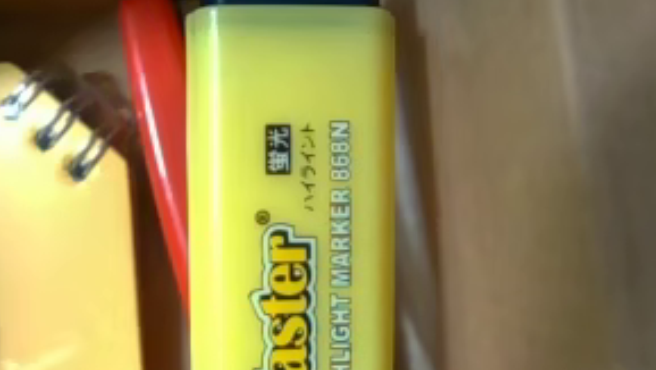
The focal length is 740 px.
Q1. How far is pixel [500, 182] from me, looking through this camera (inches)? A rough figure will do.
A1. 3 in

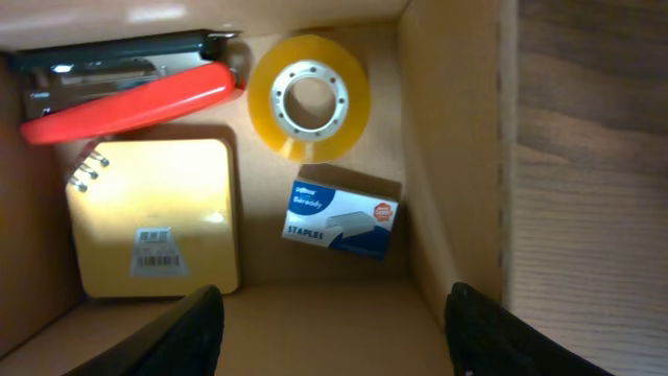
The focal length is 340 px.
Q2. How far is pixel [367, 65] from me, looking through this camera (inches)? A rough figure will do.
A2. 7 in

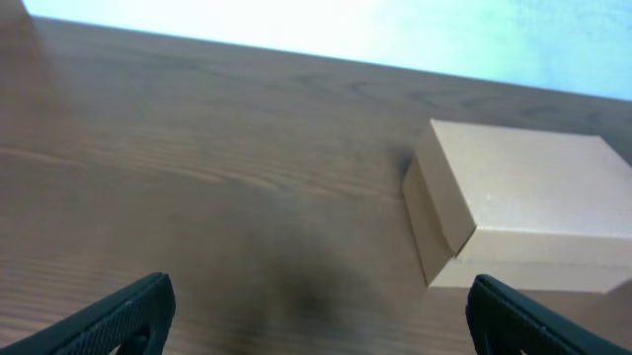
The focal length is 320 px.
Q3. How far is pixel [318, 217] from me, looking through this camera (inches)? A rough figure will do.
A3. 14 in

